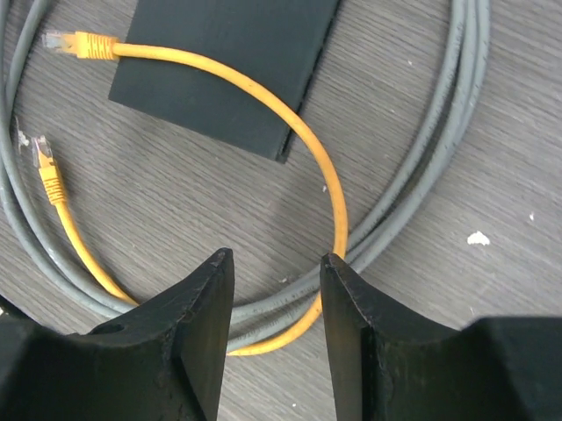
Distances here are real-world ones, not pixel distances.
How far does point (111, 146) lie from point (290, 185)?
0.113 metres

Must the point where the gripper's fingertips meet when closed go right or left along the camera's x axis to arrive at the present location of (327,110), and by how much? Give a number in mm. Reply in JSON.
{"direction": "right", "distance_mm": 27}

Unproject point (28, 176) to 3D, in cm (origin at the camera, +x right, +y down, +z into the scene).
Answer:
(-16.3, -2.2, 24.5)

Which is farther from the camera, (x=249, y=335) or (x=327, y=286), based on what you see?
(x=249, y=335)

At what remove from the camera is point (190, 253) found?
0.733 ft

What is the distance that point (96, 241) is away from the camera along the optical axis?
236 millimetres

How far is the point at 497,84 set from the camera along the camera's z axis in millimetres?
188

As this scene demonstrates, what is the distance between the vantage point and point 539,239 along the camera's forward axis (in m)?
0.186

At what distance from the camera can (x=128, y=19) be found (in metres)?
0.226

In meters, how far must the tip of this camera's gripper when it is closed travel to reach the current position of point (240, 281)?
0.075

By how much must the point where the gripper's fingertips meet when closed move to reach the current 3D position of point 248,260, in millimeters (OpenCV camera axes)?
(-16, 8, 67)

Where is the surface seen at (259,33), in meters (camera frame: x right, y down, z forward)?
(-0.010, -0.086, 0.185)

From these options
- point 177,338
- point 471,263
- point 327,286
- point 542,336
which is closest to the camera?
point 542,336

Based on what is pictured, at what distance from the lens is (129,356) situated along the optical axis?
0.047 metres

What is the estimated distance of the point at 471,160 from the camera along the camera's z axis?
19.1 cm

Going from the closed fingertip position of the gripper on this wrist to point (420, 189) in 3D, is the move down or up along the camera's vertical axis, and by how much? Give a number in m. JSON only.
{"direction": "up", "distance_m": 0.031}

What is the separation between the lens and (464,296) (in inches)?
7.63

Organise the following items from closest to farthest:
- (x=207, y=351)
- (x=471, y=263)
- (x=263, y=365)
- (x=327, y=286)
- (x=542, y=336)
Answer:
(x=542, y=336)
(x=207, y=351)
(x=327, y=286)
(x=471, y=263)
(x=263, y=365)

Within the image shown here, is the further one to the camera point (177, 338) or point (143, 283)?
point (143, 283)

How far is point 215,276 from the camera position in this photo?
4.36 inches

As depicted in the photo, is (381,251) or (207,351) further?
(381,251)

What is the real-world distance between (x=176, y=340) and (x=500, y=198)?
7.04 inches

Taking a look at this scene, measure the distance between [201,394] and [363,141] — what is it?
0.152m

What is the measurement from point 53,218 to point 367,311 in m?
0.229

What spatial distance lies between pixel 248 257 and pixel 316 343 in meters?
0.061

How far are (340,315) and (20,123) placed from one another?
9.81 inches

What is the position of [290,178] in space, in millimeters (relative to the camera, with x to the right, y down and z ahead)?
(5, -18, 210)
